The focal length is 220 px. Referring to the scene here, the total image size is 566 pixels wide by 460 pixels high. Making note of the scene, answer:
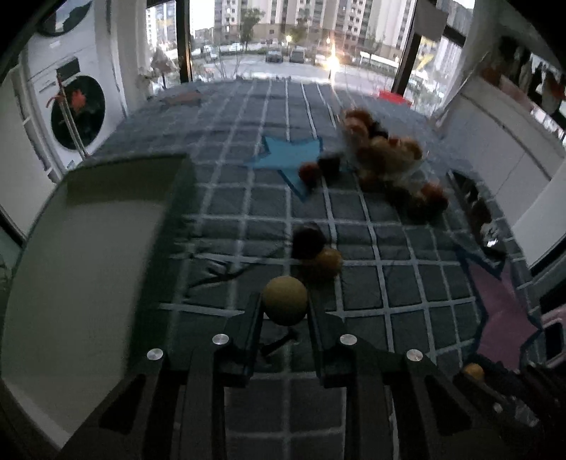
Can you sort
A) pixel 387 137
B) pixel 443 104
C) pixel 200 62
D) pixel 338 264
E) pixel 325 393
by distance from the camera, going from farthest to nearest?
pixel 200 62 → pixel 443 104 → pixel 387 137 → pixel 338 264 → pixel 325 393

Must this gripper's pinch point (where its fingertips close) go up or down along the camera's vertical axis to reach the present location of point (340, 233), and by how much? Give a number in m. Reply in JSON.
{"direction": "up", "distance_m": 0.042}

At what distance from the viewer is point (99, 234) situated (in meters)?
0.162

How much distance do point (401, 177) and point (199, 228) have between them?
0.229 m

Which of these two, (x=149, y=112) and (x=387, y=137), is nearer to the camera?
(x=387, y=137)

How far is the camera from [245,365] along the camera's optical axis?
0.225 feet

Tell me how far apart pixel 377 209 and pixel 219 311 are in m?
0.178

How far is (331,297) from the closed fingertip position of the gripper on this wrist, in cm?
4.3

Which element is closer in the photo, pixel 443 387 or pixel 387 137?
pixel 443 387

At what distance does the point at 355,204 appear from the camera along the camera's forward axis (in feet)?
0.694

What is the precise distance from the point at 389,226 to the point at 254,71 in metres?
1.757

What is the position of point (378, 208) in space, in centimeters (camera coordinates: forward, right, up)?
(21.1, 9.7, 3.4)

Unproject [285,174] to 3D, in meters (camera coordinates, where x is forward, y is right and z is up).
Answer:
(0.228, 0.001, 0.072)

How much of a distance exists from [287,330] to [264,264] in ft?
0.174

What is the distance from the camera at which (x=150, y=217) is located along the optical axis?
7.06 inches

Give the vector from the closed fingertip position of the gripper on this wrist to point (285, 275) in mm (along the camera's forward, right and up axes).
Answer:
(31, 1, 10)

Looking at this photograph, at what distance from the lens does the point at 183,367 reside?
2.47 inches

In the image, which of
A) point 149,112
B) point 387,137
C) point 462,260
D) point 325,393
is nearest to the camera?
point 325,393

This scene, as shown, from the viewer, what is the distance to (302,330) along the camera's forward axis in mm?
140

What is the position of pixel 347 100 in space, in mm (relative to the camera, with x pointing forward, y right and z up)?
(410, 143, 322)

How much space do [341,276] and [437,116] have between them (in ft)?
6.128

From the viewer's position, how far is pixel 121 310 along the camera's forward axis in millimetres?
127

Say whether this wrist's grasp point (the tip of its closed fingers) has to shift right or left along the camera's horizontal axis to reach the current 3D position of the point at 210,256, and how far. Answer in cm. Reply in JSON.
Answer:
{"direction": "left", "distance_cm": 5.8}

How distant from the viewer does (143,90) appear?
1074 mm

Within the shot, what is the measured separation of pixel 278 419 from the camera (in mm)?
103

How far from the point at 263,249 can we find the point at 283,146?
15.5cm

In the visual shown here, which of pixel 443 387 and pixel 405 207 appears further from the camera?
pixel 405 207
